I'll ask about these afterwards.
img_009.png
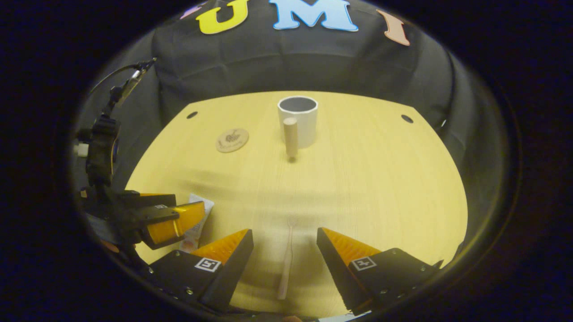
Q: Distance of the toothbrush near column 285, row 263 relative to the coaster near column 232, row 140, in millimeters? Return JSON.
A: {"result_mm": 321}
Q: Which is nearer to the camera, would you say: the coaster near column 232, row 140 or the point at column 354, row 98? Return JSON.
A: {"result": "coaster near column 232, row 140"}
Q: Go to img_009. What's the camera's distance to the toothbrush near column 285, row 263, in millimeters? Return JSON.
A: {"result_mm": 163}
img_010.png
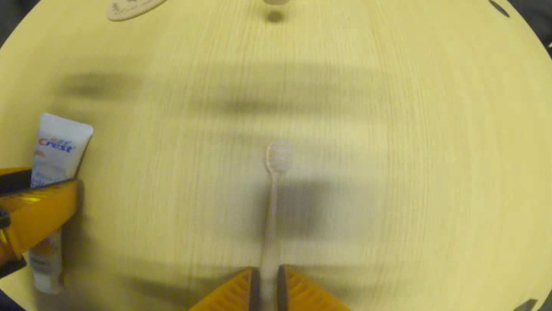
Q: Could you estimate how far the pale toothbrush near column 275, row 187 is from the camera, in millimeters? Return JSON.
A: {"result_mm": 147}
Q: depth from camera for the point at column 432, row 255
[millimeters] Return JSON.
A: {"result_mm": 135}
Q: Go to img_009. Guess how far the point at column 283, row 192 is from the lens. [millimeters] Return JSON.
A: {"result_mm": 243}
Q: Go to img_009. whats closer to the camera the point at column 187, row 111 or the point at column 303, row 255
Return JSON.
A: {"result": "point at column 303, row 255"}
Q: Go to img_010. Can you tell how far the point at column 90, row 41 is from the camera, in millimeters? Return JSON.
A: {"result_mm": 178}
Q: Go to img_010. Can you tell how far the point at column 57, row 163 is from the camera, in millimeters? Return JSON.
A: {"result_mm": 129}
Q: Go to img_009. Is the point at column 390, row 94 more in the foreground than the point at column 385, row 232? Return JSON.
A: {"result": false}
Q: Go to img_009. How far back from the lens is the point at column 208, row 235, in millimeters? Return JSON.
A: {"result_mm": 192}
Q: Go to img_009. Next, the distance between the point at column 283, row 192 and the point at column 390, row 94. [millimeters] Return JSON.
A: {"result_mm": 725}
